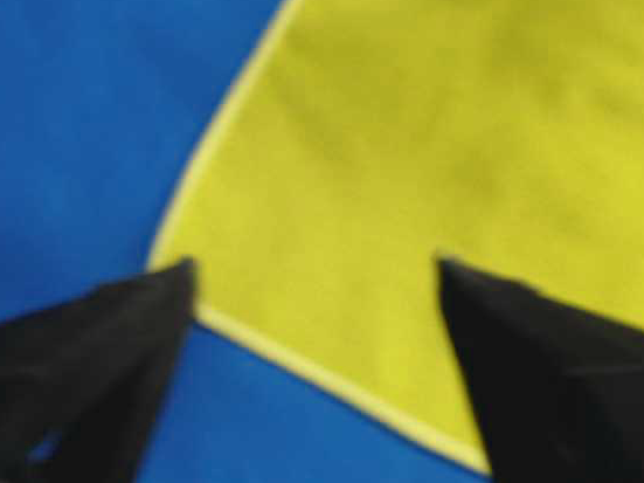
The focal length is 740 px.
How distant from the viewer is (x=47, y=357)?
0.319 feet

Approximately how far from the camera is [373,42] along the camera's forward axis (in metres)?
0.328

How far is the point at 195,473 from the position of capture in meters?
0.244

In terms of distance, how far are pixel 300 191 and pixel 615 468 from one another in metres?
0.213

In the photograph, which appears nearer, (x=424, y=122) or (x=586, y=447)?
(x=586, y=447)

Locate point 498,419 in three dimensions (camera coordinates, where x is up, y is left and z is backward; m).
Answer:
(-0.032, -0.031, -0.132)

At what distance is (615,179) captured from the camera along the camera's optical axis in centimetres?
29.4

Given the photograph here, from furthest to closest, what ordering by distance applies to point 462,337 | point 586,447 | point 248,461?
point 248,461
point 462,337
point 586,447

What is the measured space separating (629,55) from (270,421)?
0.734 ft

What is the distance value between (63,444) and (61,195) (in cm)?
17.6

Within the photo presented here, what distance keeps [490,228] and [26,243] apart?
0.575ft

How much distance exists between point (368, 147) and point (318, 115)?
0.085 feet

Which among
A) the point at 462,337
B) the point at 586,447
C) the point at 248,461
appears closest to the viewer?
the point at 586,447

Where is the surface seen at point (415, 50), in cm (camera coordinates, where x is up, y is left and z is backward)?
(8.3, -4.1, -32.6)

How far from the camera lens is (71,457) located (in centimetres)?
12.5

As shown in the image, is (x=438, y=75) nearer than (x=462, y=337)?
No

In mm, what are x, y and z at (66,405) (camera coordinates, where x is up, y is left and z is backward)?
(-22, 34, -97)

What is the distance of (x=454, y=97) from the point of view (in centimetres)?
31.4

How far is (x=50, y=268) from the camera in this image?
0.894ft

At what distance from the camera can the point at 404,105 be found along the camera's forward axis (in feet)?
1.021

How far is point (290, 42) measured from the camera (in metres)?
0.326

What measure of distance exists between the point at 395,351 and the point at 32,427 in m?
0.186
